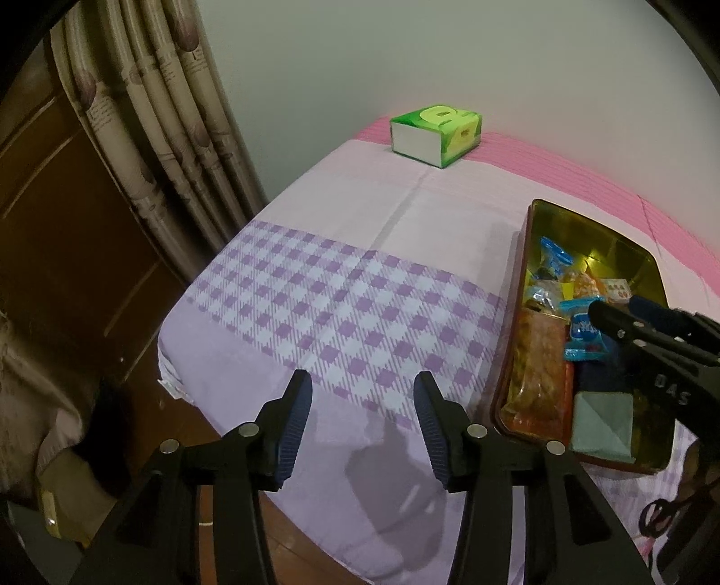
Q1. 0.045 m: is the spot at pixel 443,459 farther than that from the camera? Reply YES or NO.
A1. YES

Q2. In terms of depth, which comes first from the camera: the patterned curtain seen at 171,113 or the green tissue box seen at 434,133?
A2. green tissue box

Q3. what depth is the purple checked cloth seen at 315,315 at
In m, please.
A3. 0.252

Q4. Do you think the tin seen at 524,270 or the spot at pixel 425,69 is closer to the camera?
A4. tin seen at 524,270

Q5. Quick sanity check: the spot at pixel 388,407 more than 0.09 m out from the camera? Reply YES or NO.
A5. YES

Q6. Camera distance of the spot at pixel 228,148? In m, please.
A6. 0.764

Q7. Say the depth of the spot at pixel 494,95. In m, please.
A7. 0.374

